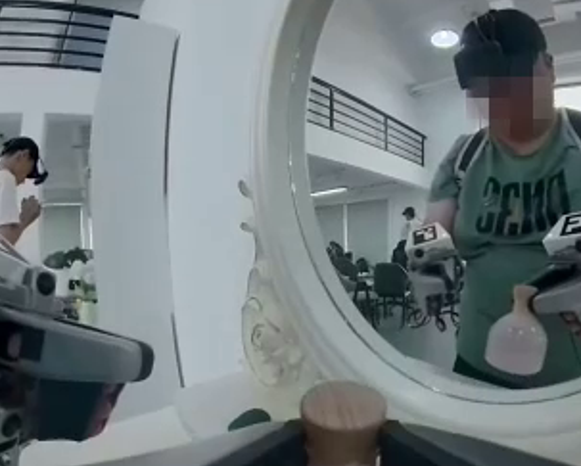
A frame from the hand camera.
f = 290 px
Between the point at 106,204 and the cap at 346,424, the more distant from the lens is the point at 106,204.
